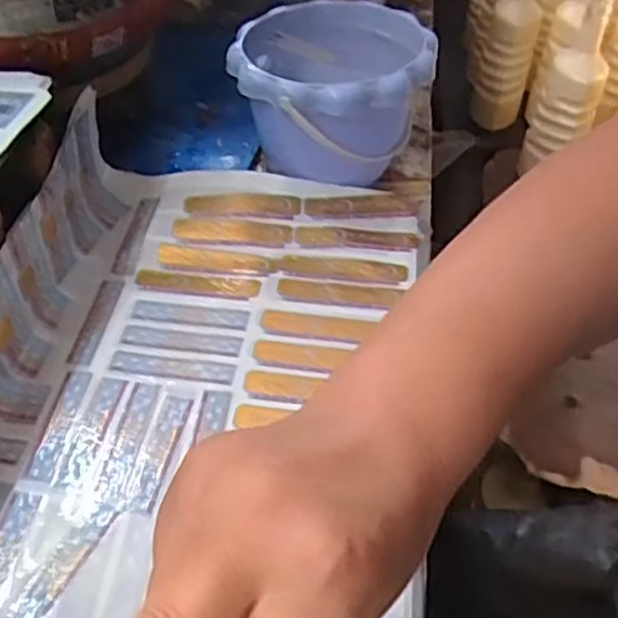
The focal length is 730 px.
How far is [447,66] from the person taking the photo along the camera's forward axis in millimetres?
1273

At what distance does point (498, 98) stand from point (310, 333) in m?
0.827

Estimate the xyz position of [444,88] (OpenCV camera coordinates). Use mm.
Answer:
(231, -383, 1301)

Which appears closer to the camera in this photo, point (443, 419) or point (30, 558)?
point (443, 419)

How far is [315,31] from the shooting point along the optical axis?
2.021 feet

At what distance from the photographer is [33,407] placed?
45.1cm

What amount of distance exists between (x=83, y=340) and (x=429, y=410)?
0.296 metres

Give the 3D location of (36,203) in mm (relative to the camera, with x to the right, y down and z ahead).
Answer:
(-179, -69, 463)

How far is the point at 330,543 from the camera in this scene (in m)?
0.202

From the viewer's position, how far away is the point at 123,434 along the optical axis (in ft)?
1.439

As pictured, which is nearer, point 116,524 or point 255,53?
point 116,524

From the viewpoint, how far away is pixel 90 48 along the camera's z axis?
0.526 m

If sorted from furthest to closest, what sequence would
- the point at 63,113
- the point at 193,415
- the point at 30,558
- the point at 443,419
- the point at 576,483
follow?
the point at 576,483
the point at 63,113
the point at 193,415
the point at 30,558
the point at 443,419

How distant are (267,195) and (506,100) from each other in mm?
748

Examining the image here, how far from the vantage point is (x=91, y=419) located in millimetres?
444

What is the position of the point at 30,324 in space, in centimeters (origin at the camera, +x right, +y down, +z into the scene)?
(-18.9, 1.1, 47.9)

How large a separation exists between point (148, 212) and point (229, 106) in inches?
6.83

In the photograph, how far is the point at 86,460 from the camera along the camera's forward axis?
0.425m

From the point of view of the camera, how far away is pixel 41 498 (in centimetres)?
40.6

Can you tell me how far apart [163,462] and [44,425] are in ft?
0.265

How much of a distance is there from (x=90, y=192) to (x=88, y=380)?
16.8 cm

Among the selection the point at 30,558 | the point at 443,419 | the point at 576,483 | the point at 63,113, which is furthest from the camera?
the point at 576,483
